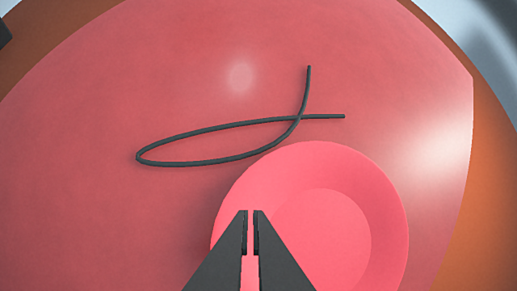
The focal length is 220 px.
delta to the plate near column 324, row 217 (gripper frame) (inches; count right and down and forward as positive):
(+2.8, +1.9, +3.1)
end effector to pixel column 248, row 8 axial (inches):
9.1
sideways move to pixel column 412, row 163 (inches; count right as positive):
+8.7
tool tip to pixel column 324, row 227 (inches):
4.7
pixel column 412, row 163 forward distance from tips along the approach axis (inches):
5.2
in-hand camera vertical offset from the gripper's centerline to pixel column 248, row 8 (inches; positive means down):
-8.7
